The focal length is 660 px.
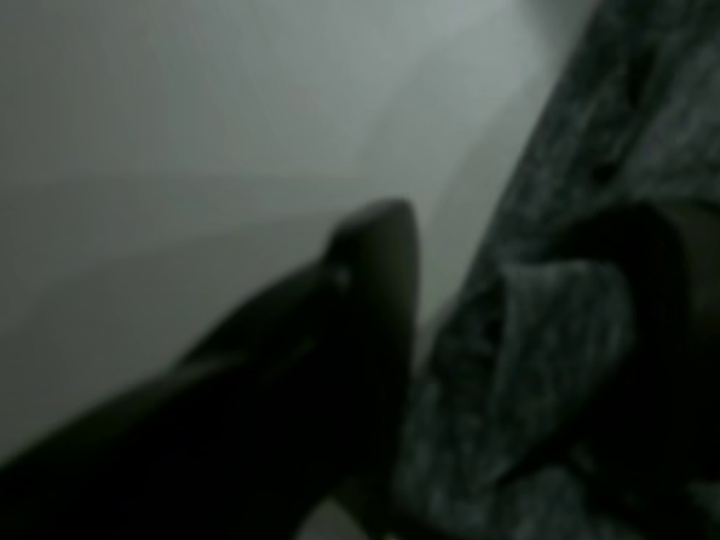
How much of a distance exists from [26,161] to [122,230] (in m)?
0.017

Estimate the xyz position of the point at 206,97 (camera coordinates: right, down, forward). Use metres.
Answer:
(-0.025, -0.029, 0.122)

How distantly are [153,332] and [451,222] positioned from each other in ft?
0.175

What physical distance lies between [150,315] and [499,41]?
0.079m

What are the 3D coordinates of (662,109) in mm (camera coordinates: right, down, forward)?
(55, -30, 112)

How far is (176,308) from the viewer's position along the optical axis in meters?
0.121

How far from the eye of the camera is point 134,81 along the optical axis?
0.400 feet

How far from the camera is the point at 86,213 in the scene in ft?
0.396

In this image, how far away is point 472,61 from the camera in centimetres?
12.6

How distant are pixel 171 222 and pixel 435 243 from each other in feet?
0.144

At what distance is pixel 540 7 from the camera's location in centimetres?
12.7

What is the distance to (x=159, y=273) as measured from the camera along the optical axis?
12.1cm

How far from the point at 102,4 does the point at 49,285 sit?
0.046 m

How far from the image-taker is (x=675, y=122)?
11.2 cm

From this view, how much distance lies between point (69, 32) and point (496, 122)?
0.072 m

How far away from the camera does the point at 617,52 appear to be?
0.116m

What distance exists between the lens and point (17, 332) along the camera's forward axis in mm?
119

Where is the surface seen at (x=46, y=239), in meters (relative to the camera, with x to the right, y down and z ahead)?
(-0.047, -0.005, 0.120)
